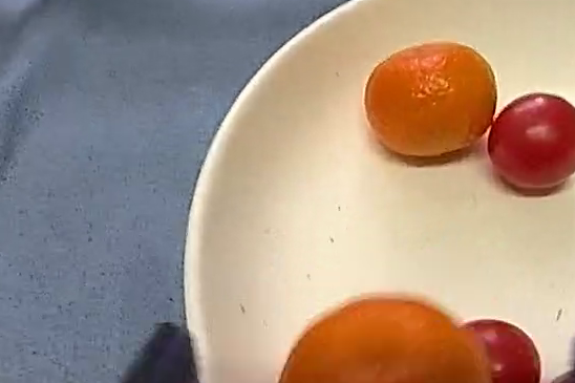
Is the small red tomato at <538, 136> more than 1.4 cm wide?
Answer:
yep
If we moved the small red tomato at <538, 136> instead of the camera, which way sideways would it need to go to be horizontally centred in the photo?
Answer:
left
